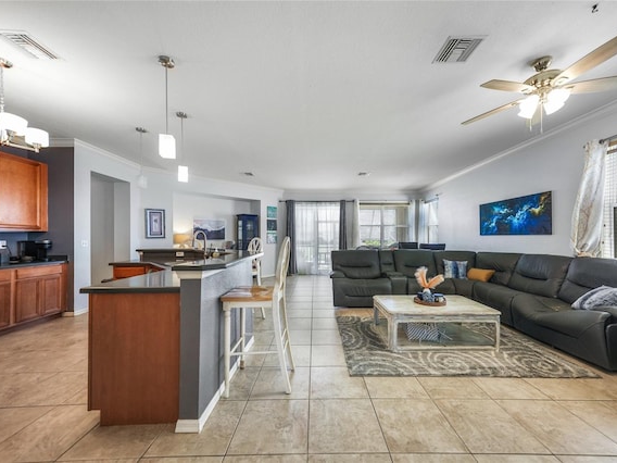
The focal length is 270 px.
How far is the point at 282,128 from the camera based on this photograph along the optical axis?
140 inches

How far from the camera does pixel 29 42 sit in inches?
80.1

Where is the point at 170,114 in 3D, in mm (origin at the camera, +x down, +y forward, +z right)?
(-1367, 3189, -1614)

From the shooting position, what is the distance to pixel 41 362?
2646mm

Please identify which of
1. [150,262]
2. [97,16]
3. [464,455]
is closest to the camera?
[464,455]

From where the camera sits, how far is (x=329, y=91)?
2.62 meters

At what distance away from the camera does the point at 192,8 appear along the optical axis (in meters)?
1.69

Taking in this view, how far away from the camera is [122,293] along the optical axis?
1.72 meters

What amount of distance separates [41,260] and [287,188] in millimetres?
5449

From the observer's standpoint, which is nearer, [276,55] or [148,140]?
[276,55]

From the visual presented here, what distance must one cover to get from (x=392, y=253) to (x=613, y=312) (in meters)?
3.22

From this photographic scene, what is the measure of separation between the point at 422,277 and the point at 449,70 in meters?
2.10

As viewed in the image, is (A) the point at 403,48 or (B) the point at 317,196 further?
(B) the point at 317,196

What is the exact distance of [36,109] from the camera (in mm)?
3126

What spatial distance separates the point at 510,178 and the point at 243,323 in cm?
485

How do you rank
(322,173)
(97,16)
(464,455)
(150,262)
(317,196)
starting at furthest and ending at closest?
(317,196) → (322,173) → (150,262) → (97,16) → (464,455)

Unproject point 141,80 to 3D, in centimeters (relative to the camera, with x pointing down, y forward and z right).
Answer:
(-137, 249, -151)

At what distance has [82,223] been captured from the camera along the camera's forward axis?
14.0 feet

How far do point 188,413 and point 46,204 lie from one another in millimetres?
4176

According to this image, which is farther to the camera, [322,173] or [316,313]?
[322,173]

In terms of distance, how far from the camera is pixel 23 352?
2.88 metres

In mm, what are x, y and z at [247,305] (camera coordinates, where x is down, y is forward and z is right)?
(574, 2078, -468)

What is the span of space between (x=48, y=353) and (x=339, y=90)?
3972mm
